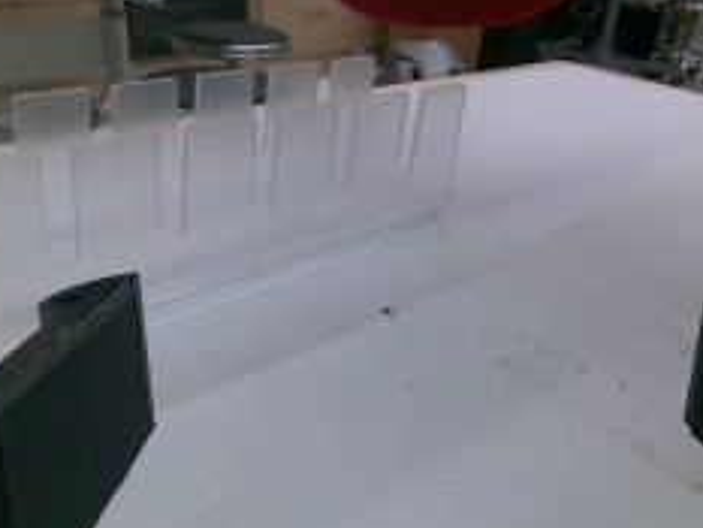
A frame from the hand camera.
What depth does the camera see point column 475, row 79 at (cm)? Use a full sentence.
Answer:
The estimated depth of point column 475, row 79 from the camera is 61.2 centimeters.
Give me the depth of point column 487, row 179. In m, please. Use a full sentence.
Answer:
Along the camera's viewing axis, point column 487, row 179 is 0.391 meters out.
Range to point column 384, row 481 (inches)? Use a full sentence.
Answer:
The distance from the camera to point column 384, row 481 is 7.2 inches.
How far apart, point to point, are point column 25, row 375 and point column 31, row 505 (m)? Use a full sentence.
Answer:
The distance of point column 25, row 375 from point column 31, row 505 is about 0.013 meters.
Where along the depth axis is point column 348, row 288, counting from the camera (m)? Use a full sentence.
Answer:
Point column 348, row 288 appears at a camera distance of 0.274 meters.
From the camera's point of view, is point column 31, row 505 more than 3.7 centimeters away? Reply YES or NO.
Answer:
YES
